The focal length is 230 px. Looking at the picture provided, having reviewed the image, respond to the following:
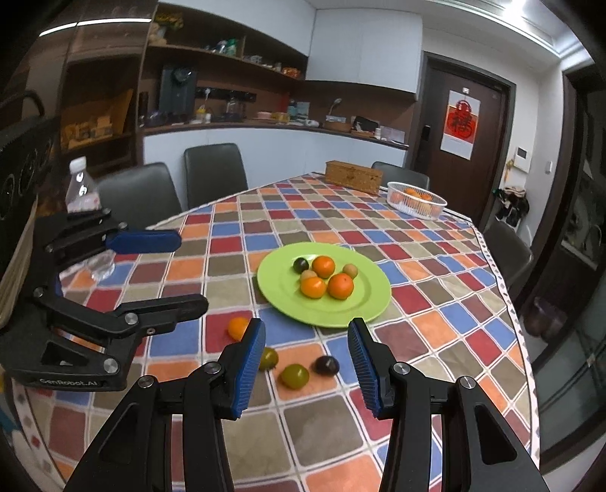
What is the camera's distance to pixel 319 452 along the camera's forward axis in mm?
165

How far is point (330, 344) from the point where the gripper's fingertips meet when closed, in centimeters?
17.3

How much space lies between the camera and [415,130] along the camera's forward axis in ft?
5.719

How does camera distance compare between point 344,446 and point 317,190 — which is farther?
point 317,190

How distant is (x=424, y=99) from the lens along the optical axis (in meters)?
1.664

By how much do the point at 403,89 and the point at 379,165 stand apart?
0.905 meters

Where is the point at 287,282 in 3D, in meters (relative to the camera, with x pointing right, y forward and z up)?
(-0.031, 0.373, -0.035)

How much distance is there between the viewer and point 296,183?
0.944 meters

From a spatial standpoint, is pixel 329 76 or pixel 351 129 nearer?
pixel 329 76

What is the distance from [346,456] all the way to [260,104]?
2.327 m

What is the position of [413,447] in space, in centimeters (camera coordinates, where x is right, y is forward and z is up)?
(2.9, 4.3, -5.0)

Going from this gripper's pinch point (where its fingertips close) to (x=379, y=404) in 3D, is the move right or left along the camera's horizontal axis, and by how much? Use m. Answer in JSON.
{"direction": "right", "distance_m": 0.024}

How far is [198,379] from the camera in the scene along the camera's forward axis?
0.232 feet

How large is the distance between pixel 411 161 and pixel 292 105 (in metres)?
1.346

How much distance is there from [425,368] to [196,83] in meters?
1.774

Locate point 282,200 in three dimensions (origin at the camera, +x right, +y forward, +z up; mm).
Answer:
(-79, 736, 195)

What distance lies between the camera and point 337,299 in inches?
13.92

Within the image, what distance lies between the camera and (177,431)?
0.511 feet

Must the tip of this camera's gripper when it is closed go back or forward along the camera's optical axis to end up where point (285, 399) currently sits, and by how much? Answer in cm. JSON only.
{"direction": "forward", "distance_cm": 8.4}

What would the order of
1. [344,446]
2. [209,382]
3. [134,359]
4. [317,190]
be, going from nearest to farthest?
[209,382], [344,446], [134,359], [317,190]

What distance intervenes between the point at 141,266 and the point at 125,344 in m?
0.362

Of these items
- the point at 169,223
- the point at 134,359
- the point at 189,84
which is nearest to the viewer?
the point at 134,359

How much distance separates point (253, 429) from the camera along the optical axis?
0.178m

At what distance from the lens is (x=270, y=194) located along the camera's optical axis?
78.2 cm

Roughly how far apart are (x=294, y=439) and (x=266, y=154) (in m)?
1.664

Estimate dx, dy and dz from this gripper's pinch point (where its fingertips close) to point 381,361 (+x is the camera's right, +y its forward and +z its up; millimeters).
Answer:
(29, -46, -4)

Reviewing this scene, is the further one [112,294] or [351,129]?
[351,129]
